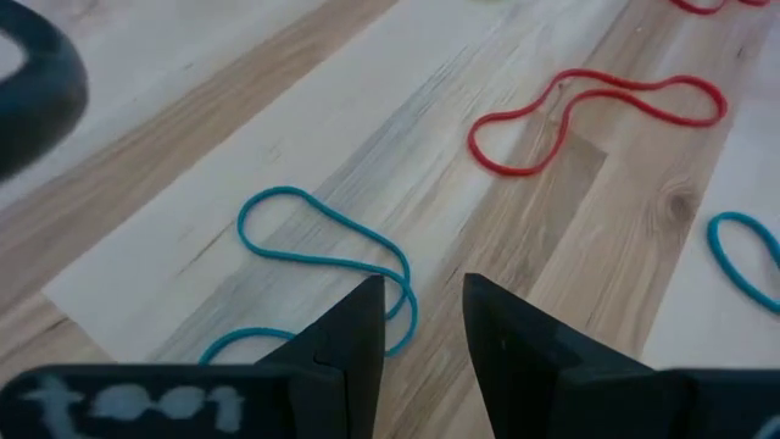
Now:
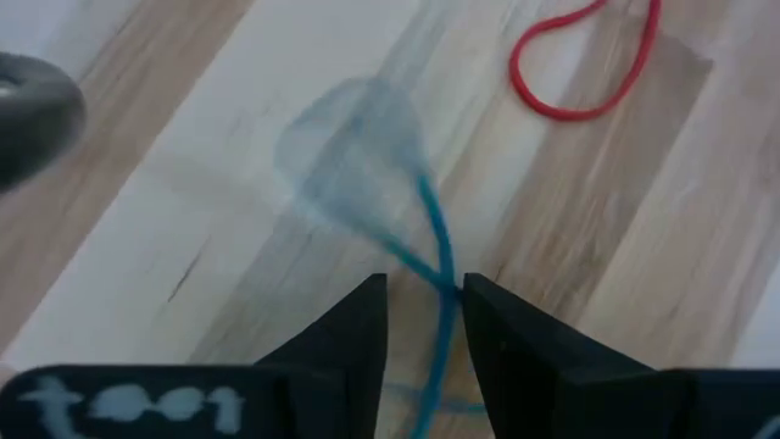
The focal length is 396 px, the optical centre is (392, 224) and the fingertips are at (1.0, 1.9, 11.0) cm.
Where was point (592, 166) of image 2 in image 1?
[526, 206]
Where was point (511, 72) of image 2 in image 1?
[469, 142]
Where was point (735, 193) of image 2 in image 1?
[631, 238]
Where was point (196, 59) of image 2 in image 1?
[250, 109]
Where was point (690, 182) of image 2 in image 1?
[598, 226]
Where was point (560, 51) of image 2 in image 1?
[503, 133]
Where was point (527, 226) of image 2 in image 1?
[477, 242]
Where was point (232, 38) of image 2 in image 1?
[278, 100]
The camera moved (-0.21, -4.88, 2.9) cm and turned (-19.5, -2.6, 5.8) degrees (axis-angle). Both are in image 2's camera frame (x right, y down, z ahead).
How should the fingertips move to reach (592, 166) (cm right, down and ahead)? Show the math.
Match in image 1: (526, 206)
Lens distortion: small
Without the rotation = (526, 206) rotated by (19.5, 2.6, -5.8) degrees = (549, 45)
Disparity in y = 45 - 166 = -121 px
Pixels from centre = 45 - 224 = -179 px
Depth = (focal length * move down - pixels from centre * move ahead) / disparity = (396 * (-4.88) - (-179) * 2.9) / (-121) = (-1932.48 - (-519.1)) / (-121) = -1413.38 / (-121) = 11.7 cm
Right of the camera = (x - centre x) * depth / focal length = (592 - 392) * 11.7 / 396 = 5.9 cm
Down from the camera = (y - centre y) * depth / focal length = (166 - 224) * 11.7 / 396 = -1.7 cm
From the fingertips = (right, down, depth) - fingertips = (5.9, -1.7, 11.7) - (1.0, 1.9, 11.0) = (4.9, -3.6, 0.7) cm
Would the fingertips close on that exact spot? no
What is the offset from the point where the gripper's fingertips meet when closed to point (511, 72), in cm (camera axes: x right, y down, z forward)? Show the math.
Match in image 1: (469, 142)
Lens distortion: small
Without the rotation = (469, 142) rotated by (19.5, 2.6, -5.8) degrees = (483, -28)
Disparity in y = -28 - 72 = -100 px
Pixels from centre = -28 - 224 = -252 px
Depth = (focal length * move down - pixels from centre * move ahead) / disparity = (396 * (-4.88) - (-252) * 2.9) / (-100) = (-1932.48 - (-730.8)) / (-100) = -1201.68 / (-100) = 12.0 cm
Right of the camera = (x - centre x) * depth / focal length = (511 - 392) * 12.0 / 396 = 3.6 cm
Down from the camera = (y - centre y) * depth / focal length = (72 - 224) * 12.0 / 396 = -4.6 cm
From the fingertips = (right, down, depth) - fingertips = (3.6, -4.6, 12.0) - (1.0, 1.9, 11.0) = (2.6, -6.5, 1.0) cm
Would the fingertips close on that exact spot? no
